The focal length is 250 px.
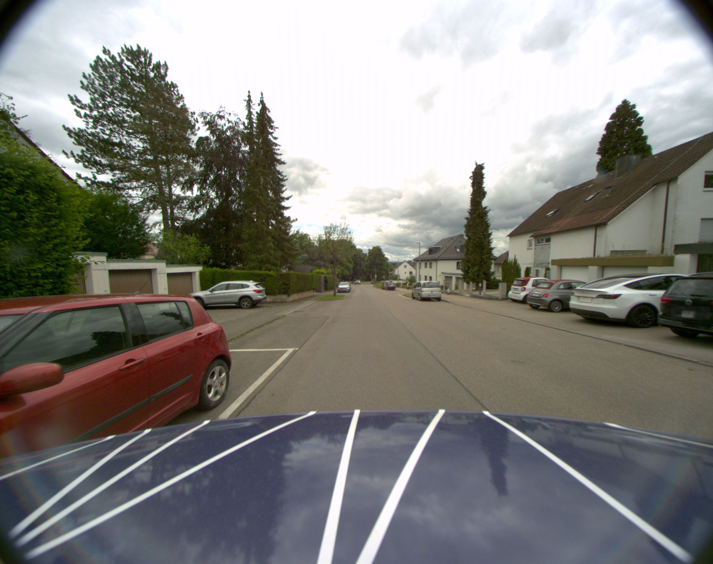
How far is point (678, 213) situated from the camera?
14386mm

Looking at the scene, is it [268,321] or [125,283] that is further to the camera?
[125,283]

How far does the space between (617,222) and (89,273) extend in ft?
80.2

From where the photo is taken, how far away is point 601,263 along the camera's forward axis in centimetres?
1308

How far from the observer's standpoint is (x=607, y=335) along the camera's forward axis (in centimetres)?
746

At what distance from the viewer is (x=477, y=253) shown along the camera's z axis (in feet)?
80.4

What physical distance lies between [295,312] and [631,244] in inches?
835

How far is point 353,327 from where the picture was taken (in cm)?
933

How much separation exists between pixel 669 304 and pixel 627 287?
185cm

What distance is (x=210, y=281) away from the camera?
1657cm

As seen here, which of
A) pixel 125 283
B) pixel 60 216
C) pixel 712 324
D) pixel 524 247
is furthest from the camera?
pixel 524 247

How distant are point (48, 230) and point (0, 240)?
0.62m

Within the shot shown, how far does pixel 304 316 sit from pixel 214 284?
8.70 meters

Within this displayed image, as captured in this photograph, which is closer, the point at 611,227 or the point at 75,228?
the point at 75,228

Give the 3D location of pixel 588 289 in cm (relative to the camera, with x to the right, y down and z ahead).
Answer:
(799, 15, 868)

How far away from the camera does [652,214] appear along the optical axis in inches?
614

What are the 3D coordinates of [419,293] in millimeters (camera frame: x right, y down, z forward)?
(4872, 690, 19881)

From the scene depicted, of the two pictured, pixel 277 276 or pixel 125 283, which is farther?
pixel 277 276

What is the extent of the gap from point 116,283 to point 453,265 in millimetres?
44987

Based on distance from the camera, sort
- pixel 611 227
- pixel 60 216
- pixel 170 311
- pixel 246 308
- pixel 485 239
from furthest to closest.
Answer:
pixel 485 239, pixel 611 227, pixel 246 308, pixel 60 216, pixel 170 311

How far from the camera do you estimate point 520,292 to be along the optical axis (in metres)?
14.9

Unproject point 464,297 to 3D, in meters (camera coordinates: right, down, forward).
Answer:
(9.44, 1.08, 22.19)

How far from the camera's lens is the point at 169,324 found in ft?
9.05
